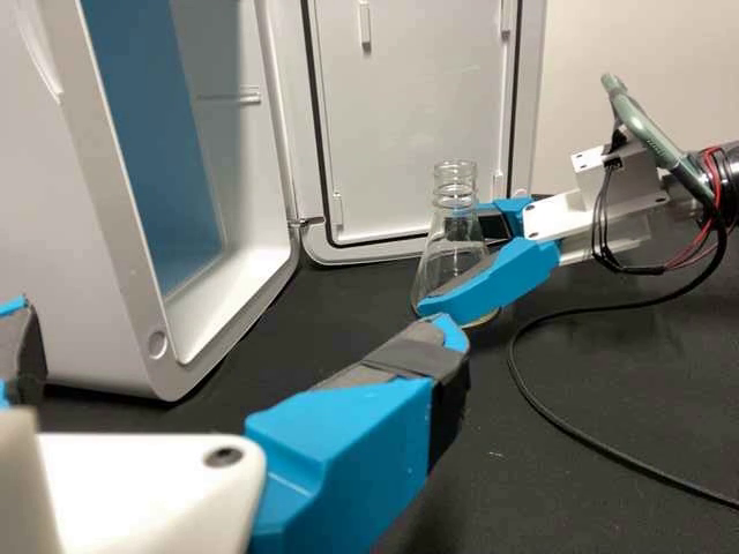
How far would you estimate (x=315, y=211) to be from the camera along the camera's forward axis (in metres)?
0.421

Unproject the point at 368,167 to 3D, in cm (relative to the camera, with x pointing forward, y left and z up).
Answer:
(42.8, -0.2, 9.3)

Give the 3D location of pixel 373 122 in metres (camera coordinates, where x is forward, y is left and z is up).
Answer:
(0.419, -0.005, 0.127)

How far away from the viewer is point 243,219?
409mm

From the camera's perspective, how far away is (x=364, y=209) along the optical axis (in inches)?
17.27

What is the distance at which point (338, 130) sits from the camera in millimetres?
411

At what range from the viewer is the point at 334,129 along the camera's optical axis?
41.0 centimetres

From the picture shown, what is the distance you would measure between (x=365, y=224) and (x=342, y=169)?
51 millimetres

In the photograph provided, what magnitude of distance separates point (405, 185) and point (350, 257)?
80 millimetres

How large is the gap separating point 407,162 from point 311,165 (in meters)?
0.084

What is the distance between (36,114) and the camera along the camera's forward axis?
0.455 feet

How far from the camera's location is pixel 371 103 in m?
0.414

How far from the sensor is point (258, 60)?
13.93 inches

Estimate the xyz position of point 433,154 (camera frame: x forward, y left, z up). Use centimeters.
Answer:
(44.1, -5.7, 10.7)

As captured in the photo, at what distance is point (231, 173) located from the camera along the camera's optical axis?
15.53 inches

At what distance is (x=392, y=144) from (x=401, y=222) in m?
0.066
